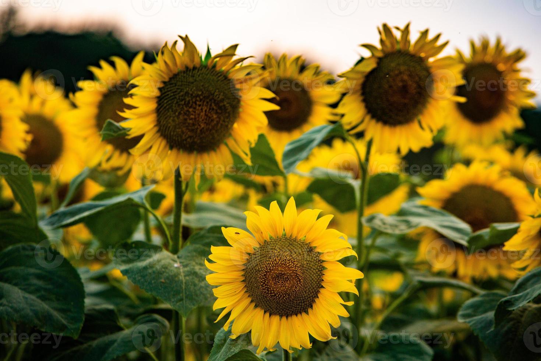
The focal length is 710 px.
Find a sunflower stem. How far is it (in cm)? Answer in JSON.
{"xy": [360, 231], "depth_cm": 94.6}
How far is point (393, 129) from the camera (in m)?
1.00
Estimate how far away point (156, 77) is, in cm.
83.8
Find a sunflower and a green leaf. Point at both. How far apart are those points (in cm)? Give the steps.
Sunflower: pixel (283, 277), depth ≈ 71.9 cm
Green leaf: pixel (172, 270), depth ≈ 79.0 cm
Offset across the image ≈ 12.1 cm
Depth offset = 79.0 − 71.9 = 7.1 cm
Distance = √(offset across the image² + depth offset²) = √(12.1² + 7.1²) = 14.0 cm
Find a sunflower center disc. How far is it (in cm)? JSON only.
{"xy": [197, 109], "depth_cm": 86.0}
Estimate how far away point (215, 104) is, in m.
0.86
